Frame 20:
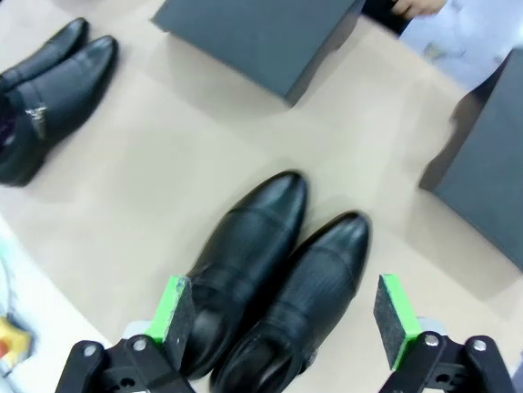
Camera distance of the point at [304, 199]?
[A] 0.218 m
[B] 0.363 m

B

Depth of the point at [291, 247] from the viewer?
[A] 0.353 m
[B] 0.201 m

A

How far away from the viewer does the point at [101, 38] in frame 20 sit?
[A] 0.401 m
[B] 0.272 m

A

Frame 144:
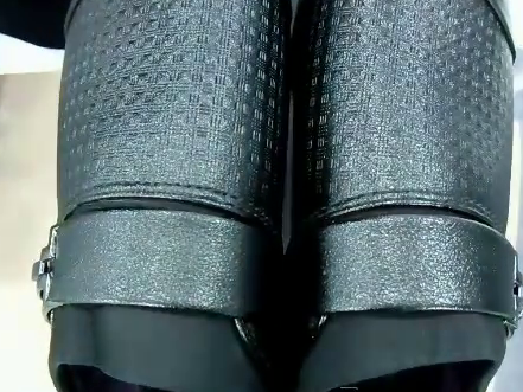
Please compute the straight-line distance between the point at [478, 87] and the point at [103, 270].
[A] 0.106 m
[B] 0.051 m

A

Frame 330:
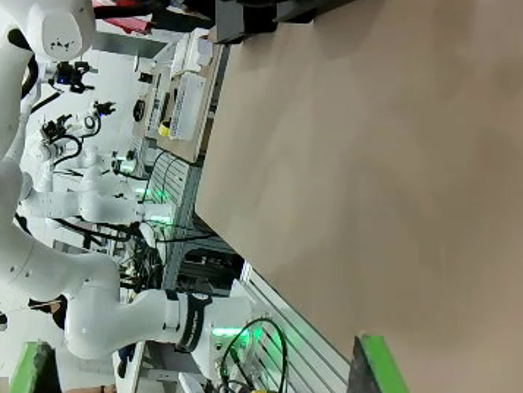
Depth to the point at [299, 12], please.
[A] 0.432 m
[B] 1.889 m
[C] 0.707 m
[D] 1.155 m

C

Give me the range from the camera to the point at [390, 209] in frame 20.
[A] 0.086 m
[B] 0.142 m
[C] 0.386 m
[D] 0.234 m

C

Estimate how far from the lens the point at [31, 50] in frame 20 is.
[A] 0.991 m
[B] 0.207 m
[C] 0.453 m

C

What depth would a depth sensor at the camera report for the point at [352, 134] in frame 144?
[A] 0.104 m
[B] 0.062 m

A

